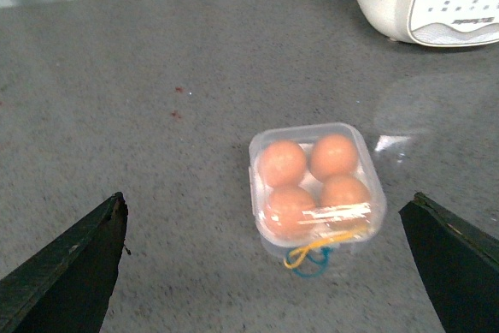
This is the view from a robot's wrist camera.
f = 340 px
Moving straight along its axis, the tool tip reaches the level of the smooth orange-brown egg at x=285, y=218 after 0.109 metres.
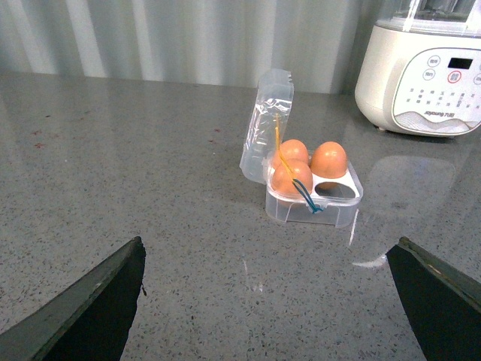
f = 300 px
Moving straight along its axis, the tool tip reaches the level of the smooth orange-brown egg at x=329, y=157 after 0.224 metres.
